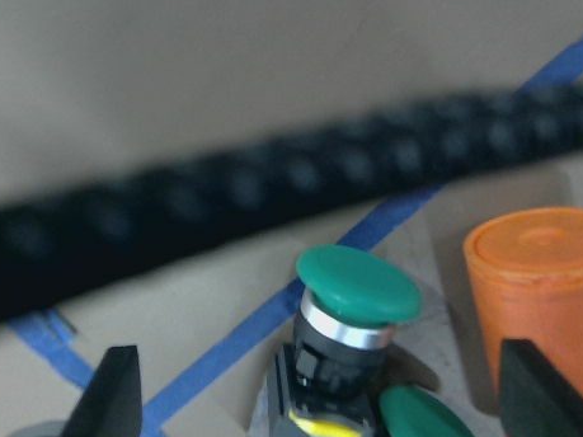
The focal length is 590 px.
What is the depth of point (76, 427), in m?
0.111
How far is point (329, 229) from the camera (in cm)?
19.5
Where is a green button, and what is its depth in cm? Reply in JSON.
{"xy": [360, 289], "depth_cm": 17.0}
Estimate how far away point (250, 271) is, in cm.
19.7
